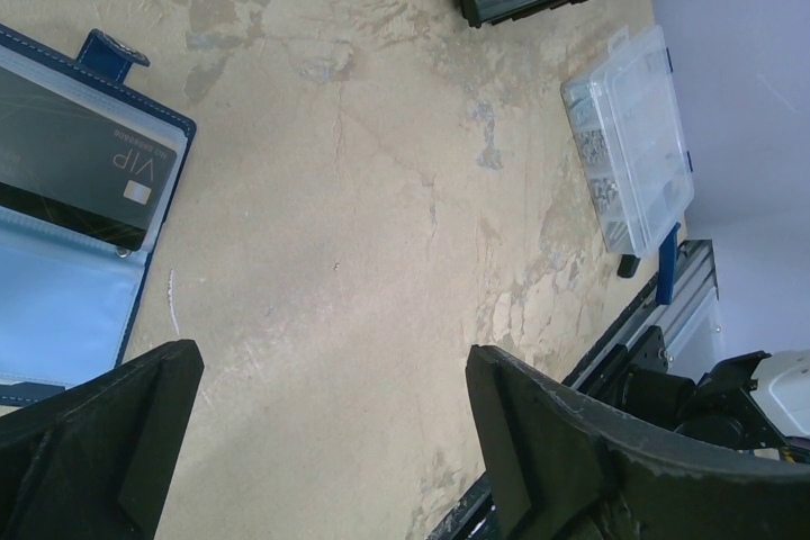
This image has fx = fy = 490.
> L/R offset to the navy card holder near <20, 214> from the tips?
137 millimeters to the left.
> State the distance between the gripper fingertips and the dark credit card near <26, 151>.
164 millimeters.
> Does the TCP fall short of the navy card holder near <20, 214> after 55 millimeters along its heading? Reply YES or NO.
YES.
